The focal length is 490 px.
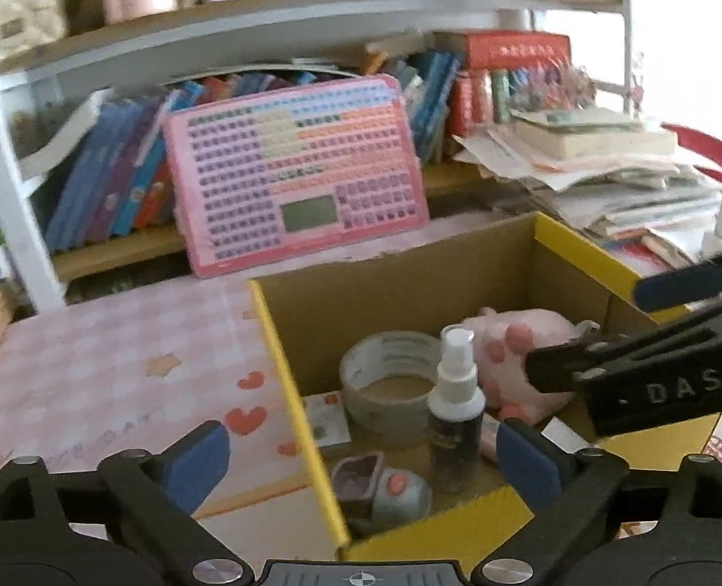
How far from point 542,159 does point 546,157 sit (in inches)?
0.53

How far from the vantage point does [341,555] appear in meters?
0.159

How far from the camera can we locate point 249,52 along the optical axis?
0.731 m

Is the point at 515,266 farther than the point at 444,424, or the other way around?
the point at 515,266

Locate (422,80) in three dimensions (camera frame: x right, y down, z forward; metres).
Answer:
(0.093, -0.325, 0.701)

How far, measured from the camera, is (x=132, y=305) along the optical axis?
22.12 inches

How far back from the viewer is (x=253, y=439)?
0.364 m

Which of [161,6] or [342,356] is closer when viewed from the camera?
[342,356]

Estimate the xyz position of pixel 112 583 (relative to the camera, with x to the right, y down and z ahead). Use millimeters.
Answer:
(-34, 39, 52)

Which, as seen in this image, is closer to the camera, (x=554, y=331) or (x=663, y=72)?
(x=554, y=331)

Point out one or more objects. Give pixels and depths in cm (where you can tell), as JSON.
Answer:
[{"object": "tape roll", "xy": [383, 374], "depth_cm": 40.3}, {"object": "small grey toy", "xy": [383, 493], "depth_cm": 26.3}, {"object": "spray bottle", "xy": [454, 414], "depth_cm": 26.6}, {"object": "pink plush pig", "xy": [522, 341]}]

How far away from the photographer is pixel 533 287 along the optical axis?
1.346ft

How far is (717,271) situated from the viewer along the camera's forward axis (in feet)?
0.606

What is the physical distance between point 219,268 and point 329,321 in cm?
28.7

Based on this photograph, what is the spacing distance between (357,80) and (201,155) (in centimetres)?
23.2

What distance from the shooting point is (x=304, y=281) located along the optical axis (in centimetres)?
34.5

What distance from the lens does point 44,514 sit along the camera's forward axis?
6.4cm

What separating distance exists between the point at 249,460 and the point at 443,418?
0.525 feet
